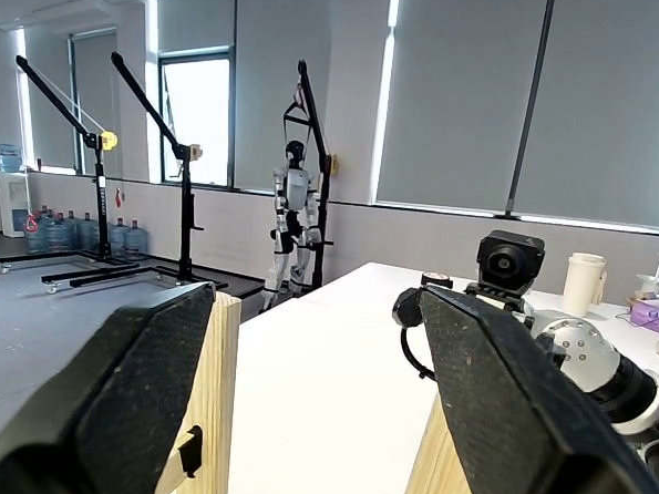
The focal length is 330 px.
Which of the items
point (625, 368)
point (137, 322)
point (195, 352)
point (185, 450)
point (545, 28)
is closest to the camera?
point (137, 322)

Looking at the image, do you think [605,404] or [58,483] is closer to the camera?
[58,483]

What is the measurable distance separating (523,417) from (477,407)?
1.3cm

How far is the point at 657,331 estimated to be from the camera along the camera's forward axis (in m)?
0.898

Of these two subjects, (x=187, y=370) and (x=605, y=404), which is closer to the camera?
(x=187, y=370)

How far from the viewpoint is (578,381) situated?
0.917ft

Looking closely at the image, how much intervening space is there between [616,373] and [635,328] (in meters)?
0.887

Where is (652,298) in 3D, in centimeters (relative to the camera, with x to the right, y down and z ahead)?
(93.1, 14.9, 96.8)

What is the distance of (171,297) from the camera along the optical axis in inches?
3.03

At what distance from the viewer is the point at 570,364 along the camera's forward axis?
280 mm

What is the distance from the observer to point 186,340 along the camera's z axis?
3.14 inches

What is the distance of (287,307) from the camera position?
2.779 ft

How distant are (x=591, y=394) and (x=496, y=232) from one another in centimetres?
16.4

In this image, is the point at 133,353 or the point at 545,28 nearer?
the point at 133,353

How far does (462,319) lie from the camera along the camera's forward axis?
2.93 inches

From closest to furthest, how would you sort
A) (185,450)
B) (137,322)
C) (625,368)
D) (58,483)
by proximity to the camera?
(58,483), (137,322), (185,450), (625,368)

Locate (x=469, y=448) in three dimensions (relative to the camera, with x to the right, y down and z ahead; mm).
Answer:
(29, 42, 68)

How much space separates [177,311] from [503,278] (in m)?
0.250

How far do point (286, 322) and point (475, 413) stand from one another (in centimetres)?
71.4

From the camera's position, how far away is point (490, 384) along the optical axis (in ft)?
0.205

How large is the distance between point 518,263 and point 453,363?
0.207m

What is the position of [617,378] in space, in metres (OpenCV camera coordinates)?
(0.240, 0.109, 0.277)

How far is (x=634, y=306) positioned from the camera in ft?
3.145
